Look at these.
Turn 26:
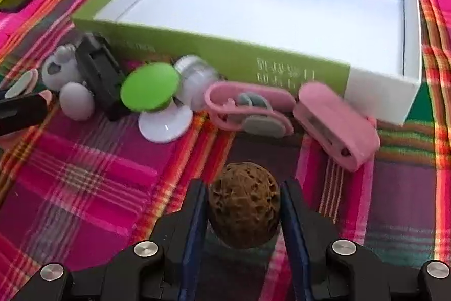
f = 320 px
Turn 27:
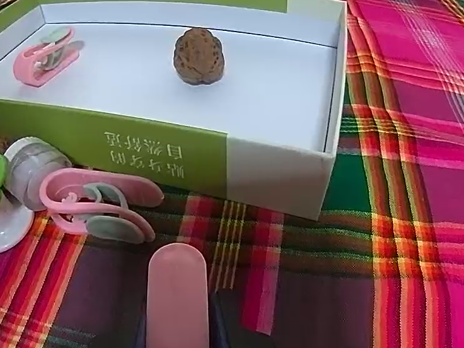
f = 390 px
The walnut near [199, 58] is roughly 2.7cm across.
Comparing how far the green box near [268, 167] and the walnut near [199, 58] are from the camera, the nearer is the green box.
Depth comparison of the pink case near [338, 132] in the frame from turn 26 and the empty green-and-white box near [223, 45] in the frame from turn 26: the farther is the empty green-and-white box.
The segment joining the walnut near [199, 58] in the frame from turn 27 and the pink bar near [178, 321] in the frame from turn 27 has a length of 13.9cm.
